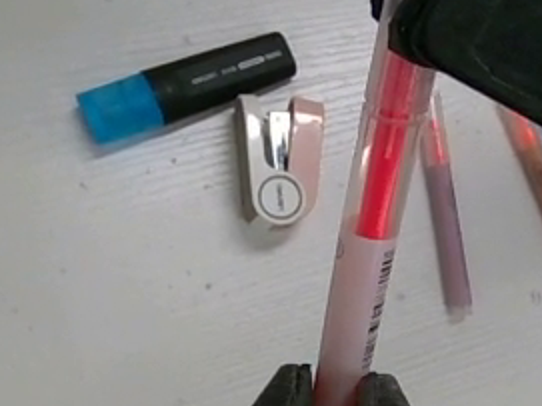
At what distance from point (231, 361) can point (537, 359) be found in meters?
0.165

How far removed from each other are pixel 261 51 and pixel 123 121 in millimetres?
76

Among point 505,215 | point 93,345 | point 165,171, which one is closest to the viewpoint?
point 93,345

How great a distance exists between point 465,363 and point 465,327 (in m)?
0.019

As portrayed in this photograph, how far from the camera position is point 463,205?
1.362 ft

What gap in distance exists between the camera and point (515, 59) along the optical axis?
0.111m

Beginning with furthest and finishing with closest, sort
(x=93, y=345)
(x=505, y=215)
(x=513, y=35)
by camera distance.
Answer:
(x=505, y=215) > (x=93, y=345) > (x=513, y=35)

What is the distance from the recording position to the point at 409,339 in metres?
0.394

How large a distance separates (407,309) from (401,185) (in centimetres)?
27.8

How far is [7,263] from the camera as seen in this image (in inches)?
14.42

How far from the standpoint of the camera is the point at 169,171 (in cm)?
38.9

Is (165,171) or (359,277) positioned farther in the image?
(165,171)

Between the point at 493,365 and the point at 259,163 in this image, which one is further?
the point at 493,365

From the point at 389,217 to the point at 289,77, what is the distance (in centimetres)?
28.3

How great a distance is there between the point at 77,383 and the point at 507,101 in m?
0.292

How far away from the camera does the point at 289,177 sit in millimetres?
372

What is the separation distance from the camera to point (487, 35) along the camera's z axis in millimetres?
110

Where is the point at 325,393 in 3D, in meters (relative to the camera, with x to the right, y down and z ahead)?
(0.010, 0.034, 0.136)

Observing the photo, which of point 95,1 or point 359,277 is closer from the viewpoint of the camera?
point 359,277

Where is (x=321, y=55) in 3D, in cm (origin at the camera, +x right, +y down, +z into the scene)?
(2.7, -7.6, 41.7)

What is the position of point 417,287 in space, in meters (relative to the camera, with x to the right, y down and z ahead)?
(0.076, 0.044, 0.400)

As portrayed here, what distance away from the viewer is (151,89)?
379 mm

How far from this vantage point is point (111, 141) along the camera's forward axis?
0.375 metres
